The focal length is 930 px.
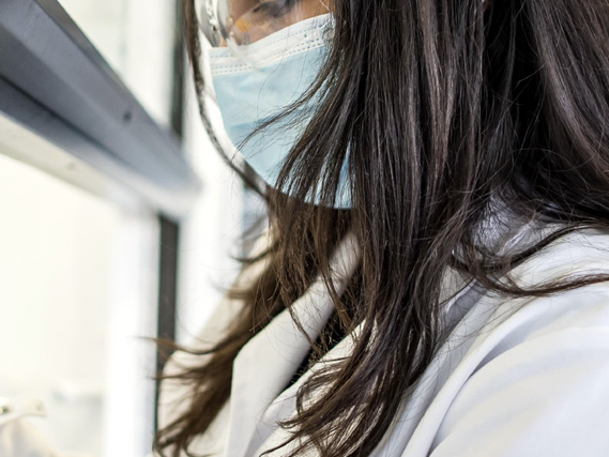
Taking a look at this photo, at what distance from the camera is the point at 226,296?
1.18 meters

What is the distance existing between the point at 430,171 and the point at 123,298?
1.06 metres

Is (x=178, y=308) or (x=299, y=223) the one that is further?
(x=178, y=308)

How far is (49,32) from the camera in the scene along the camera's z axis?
697 millimetres

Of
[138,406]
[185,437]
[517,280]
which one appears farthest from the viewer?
[138,406]

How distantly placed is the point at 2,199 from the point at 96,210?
0.64 feet

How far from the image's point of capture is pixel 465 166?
784 mm

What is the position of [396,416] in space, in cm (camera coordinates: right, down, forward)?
(7, 15, 75)

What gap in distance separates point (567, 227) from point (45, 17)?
17.6 inches

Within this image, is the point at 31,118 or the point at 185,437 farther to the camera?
the point at 185,437

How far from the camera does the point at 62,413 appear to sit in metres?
1.63

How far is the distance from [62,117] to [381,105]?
292 mm

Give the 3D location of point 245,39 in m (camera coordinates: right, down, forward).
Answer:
(-0.06, -0.18, 0.87)

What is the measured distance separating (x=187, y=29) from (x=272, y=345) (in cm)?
40

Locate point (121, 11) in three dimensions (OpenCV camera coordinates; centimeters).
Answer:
(-28, -33, 141)

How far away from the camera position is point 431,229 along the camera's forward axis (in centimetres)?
77

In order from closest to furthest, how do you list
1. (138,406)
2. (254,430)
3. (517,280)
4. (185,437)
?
1. (517,280)
2. (254,430)
3. (185,437)
4. (138,406)

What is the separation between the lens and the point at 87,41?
2.77 feet

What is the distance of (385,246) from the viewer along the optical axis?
76cm

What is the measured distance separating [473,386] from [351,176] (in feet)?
0.66

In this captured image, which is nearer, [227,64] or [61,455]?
[227,64]

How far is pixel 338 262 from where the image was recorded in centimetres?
93

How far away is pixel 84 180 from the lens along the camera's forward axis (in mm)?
1129
